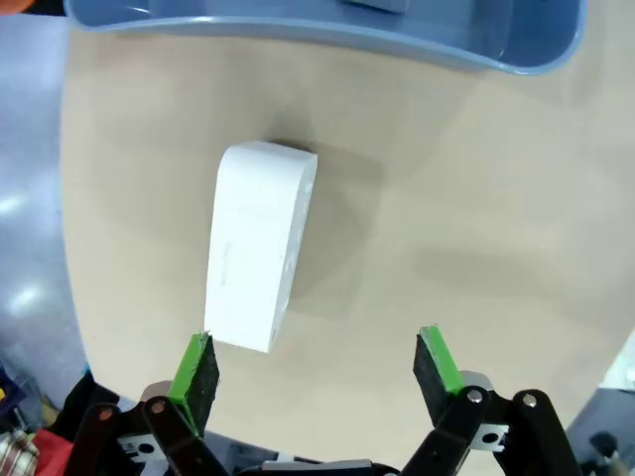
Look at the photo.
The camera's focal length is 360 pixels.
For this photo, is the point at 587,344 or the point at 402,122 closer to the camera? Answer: The point at 402,122.
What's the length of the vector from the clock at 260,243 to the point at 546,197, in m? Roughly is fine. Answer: 0.21 meters.
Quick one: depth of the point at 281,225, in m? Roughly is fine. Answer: 0.20 meters.
